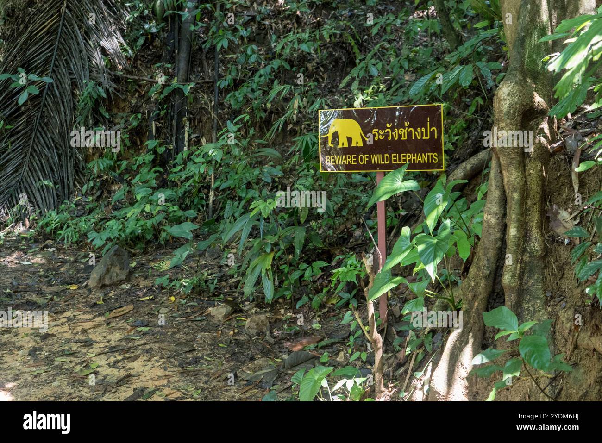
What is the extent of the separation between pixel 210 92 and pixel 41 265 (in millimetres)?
3118

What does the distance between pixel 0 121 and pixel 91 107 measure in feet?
3.86

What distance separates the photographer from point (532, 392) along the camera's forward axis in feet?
8.34

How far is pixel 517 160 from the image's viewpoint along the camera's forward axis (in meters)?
2.78

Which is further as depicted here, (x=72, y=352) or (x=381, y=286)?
(x=72, y=352)

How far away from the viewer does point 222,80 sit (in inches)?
271

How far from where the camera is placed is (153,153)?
7.21 m

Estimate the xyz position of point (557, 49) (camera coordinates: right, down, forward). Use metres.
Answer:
(1.37, -0.92, 2.78)

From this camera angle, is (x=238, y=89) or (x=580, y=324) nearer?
(x=580, y=324)

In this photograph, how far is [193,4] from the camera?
23.6 ft

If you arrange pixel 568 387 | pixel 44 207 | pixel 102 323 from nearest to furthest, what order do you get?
pixel 568 387 → pixel 102 323 → pixel 44 207

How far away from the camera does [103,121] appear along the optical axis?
7.37 metres

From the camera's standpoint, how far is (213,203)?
21.8 ft

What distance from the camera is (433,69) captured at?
5.16 metres

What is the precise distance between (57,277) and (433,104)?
4295mm

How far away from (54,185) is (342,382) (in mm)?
5492

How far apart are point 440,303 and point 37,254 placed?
486cm

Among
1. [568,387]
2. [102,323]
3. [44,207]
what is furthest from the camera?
[44,207]

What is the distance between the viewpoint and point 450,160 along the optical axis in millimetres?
4832

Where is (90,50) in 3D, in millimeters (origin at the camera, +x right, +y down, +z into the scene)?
(-2902, -2357, 7176)

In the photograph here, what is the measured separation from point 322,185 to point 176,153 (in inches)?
113

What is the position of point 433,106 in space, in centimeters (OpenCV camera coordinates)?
(90, -78, 352)

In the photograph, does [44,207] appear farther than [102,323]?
Yes
